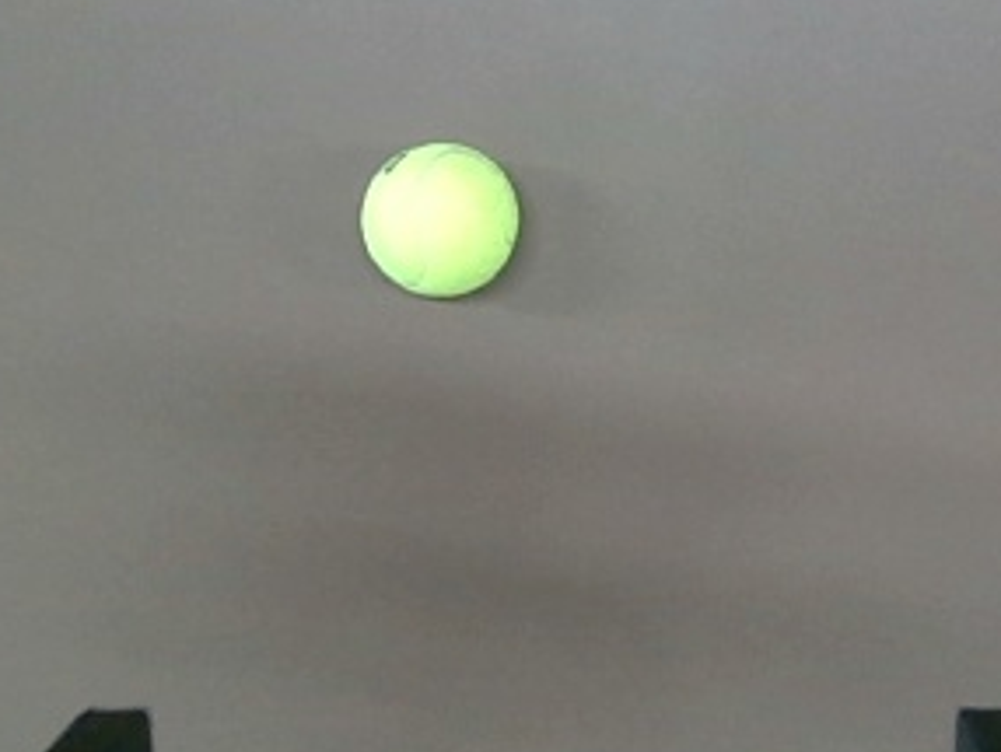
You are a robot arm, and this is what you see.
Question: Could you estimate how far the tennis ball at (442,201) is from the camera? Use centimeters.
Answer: 56.0 centimeters or so.

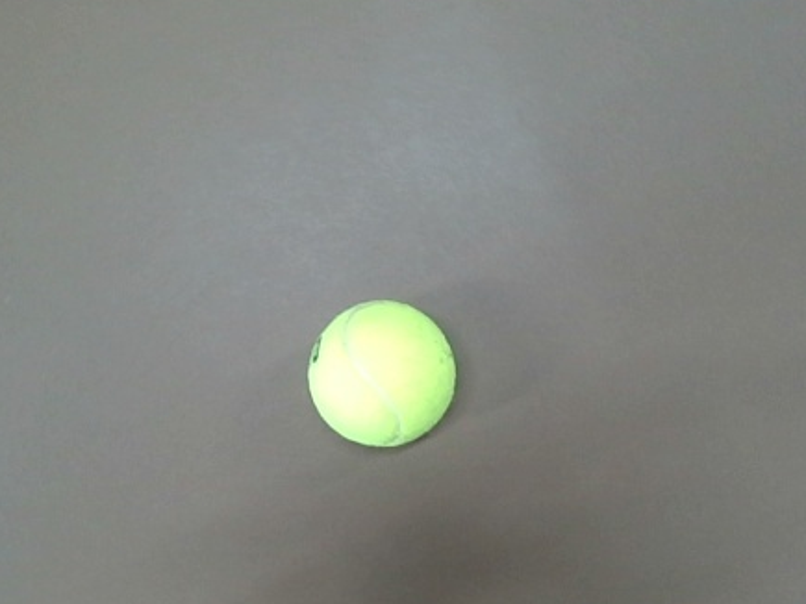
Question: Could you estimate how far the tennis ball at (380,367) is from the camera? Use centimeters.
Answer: 29.8 centimeters or so.

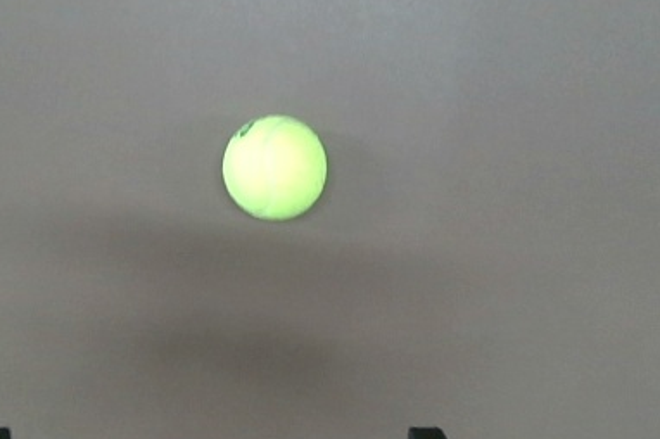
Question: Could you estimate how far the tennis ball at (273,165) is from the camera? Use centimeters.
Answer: 40.1 centimeters or so.

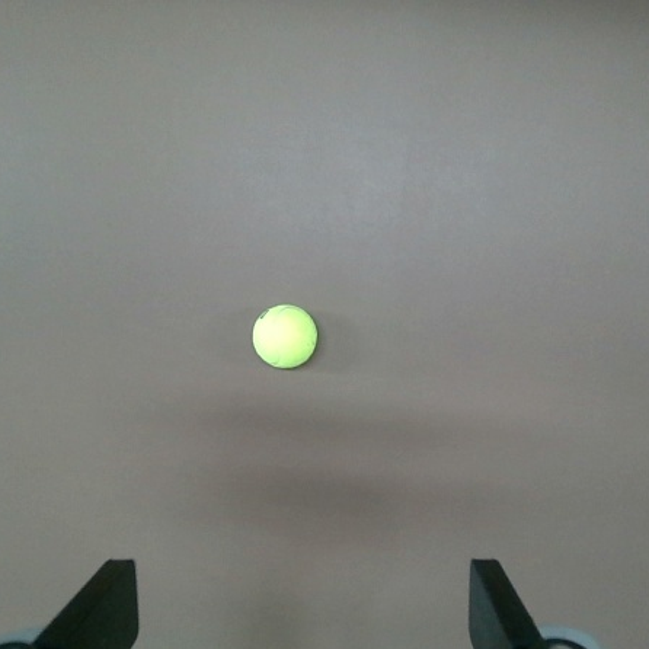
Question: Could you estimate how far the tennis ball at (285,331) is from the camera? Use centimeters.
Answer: 56.3 centimeters or so.

